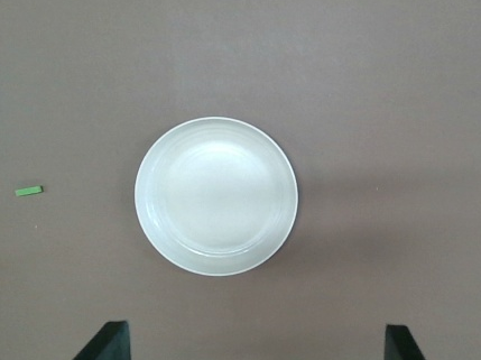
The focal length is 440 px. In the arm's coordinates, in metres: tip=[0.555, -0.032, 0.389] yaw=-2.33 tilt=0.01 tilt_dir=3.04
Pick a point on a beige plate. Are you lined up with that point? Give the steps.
Beige plate: pixel (215, 196)
Spot straight below the gripper: (276, 185)
Gap right in the image ≈ -0.077 m
Gap up in the image ≈ -0.014 m
Image right, in the arm's axes = (cos(yaw), sin(yaw)) = (cos(-2.33), sin(-2.33)) = (-0.688, -0.725)
Image up, in the arm's axes = (-sin(yaw), cos(yaw)) = (0.725, -0.688)
Move = gap right × image right + gap up × image up = -0.077 × (-0.688, -0.725) + (-0.014) × (0.725, -0.688) = (0.043, 0.065) m
New position = tip + move = (0.555, -0.032) + (0.043, 0.065) = (0.598, 0.033) m
Distance to move = √(0.043² + 0.065²) = 0.078 m
Lined up (within 0.02 m)? 0.078 ≥ 0.02, so no
